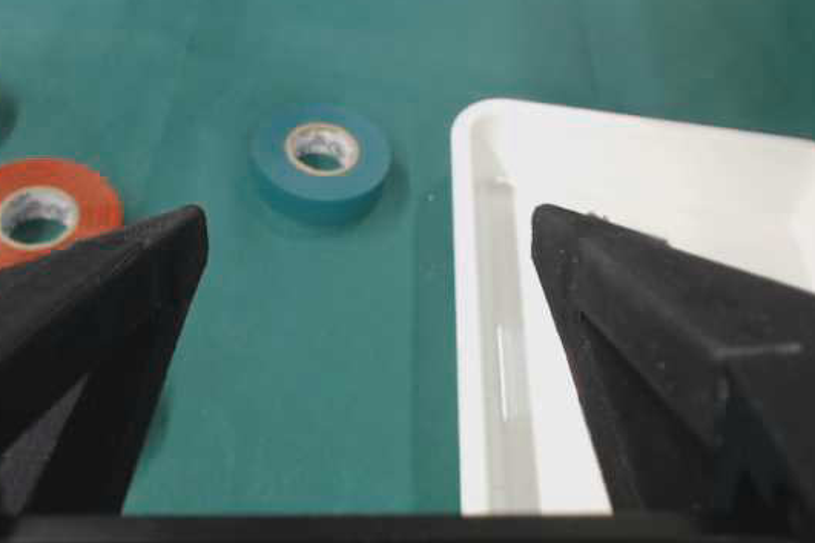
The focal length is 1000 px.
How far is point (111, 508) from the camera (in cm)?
12.0
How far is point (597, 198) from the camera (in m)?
0.526
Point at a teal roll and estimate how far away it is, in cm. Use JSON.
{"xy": [321, 157], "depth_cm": 50.9}
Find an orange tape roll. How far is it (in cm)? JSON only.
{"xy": [20, 192], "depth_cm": 44.6}
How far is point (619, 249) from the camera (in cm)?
12.2
